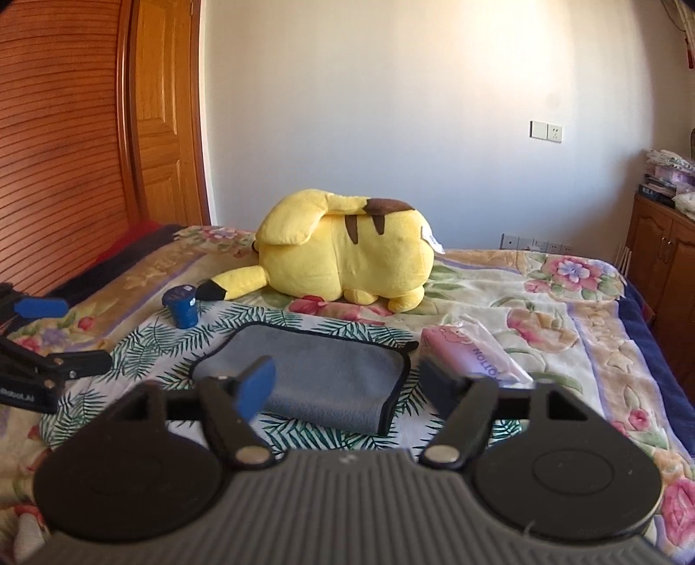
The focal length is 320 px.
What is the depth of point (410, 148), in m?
1.47
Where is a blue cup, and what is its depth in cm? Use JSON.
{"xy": [179, 299], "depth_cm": 53.1}
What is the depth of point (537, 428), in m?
0.06
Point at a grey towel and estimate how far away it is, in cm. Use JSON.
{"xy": [341, 383], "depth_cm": 43.3}
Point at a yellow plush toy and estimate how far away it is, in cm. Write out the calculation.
Location: (322, 244)
Opposite edges: (318, 296), (324, 192)
Apparent size = √((324 − 318)² + (296 − 192)²) = 104 px
True size ≈ 22.1 cm
Distance = focal length × true size / apparent size = 320 × 22.1 / 104 = 68.0 cm
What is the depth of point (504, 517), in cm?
3.7
